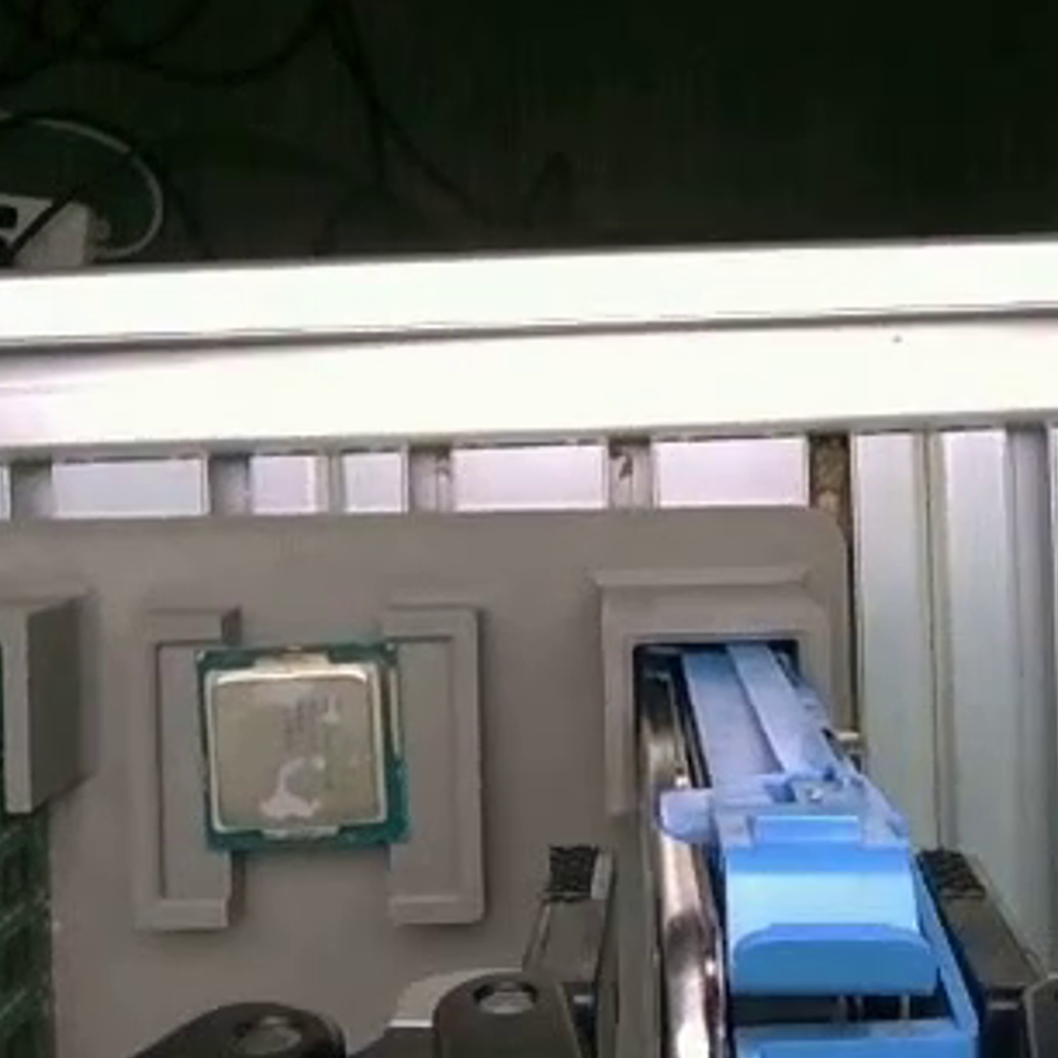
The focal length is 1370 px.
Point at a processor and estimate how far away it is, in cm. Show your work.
Position in the image: (302, 748)
Endpoints: (202, 751), (402, 741)
Size in the image = √((402 − 202)² + (751 − 741)²) = 200 px
Real size ≈ 3.7 cm
Distance = focal length × real size ÷ size in the image = 1370 × 3.7 ÷ 200 = 25.3 cm
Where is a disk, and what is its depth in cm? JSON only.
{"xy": [807, 945], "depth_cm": 11.5}
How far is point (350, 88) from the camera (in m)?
1.093
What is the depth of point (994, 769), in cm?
27.4
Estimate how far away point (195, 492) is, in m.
0.269
